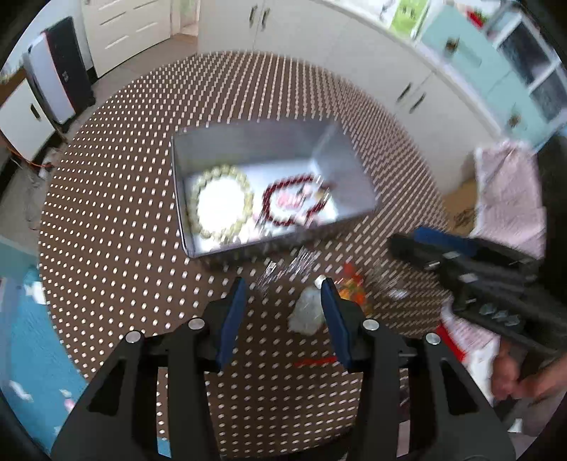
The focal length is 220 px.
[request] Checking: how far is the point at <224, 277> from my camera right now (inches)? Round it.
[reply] About 7 in from the camera.
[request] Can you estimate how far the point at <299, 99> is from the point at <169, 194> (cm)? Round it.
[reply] About 21 cm.
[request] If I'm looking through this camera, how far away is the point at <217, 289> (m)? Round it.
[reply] I'd estimate 0.16 m.
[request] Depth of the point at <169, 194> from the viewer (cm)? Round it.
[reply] That's 18 cm.
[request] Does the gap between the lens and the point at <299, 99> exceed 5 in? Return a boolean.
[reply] True
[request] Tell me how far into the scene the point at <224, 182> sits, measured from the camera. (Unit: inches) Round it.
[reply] It's 7 in away.
